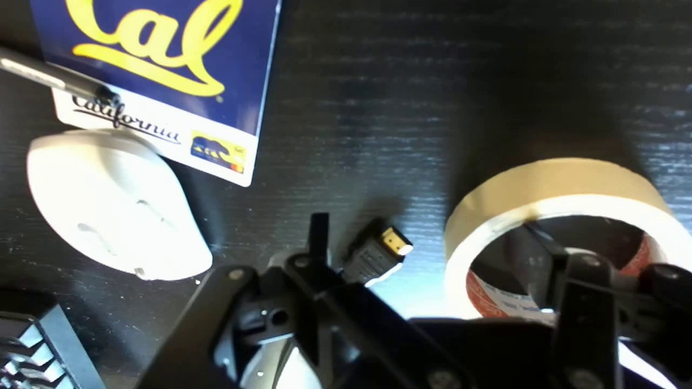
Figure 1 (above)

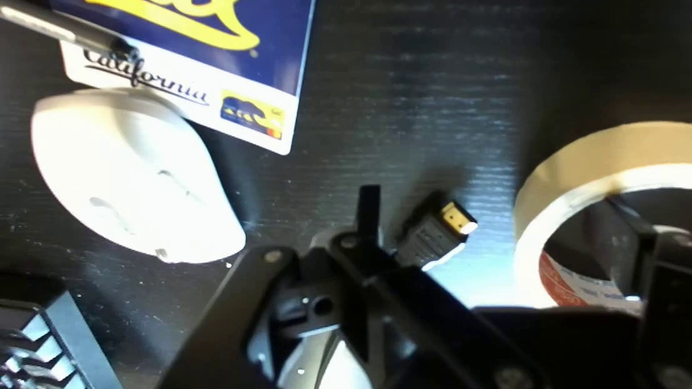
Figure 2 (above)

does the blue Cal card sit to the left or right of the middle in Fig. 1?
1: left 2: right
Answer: 1: left
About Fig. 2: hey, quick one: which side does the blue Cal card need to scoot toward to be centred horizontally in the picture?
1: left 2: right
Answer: 2: right
